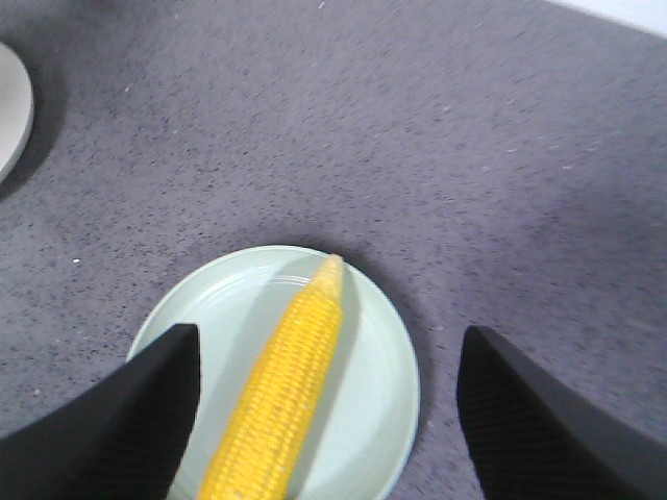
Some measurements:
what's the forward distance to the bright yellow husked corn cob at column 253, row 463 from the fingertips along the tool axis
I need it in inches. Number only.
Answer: 5.0
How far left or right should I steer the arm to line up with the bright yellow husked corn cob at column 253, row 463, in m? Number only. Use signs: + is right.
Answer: -0.045
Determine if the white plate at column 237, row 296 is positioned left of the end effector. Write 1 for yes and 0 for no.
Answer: 1
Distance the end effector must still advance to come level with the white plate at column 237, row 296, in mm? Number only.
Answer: 231
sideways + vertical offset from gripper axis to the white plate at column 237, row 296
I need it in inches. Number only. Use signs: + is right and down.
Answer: [-2.7, 4.1]
